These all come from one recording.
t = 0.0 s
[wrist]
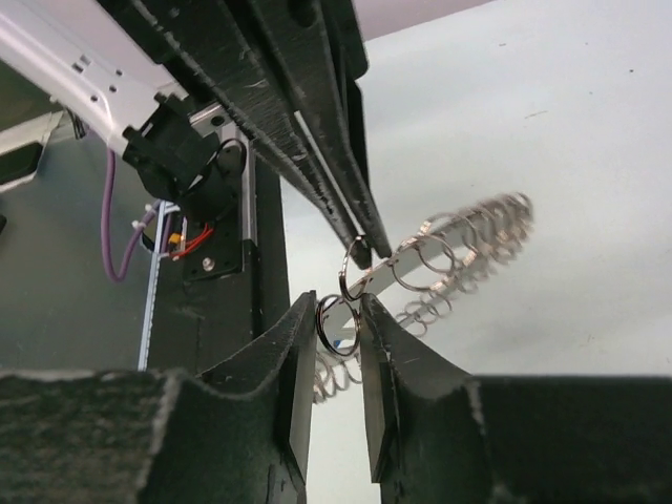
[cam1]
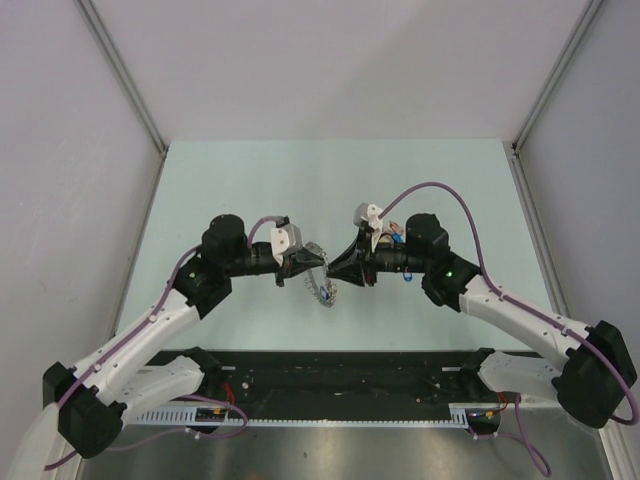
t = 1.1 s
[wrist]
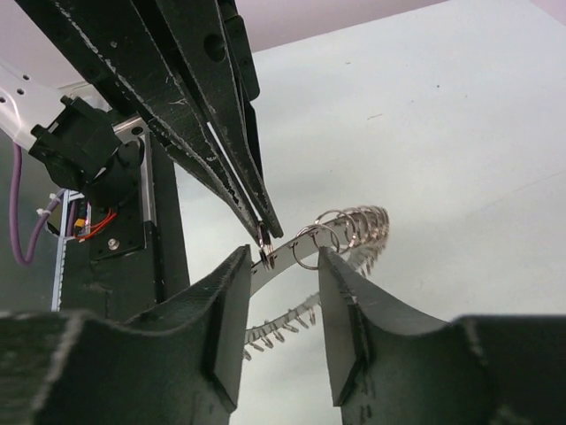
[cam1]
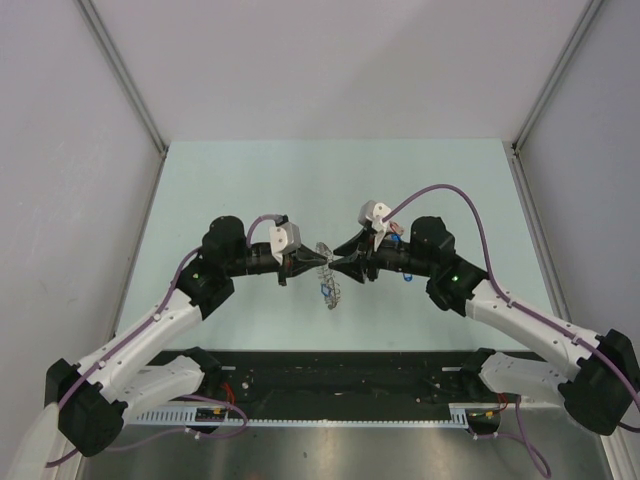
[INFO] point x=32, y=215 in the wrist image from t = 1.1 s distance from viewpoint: 50cm.
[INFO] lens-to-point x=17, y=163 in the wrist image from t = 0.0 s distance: 67cm.
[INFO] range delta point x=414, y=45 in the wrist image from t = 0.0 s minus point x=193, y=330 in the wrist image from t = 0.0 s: 15cm.
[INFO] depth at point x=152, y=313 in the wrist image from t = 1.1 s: 8cm.
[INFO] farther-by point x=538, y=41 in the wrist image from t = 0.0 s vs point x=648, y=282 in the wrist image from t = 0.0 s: 18cm.
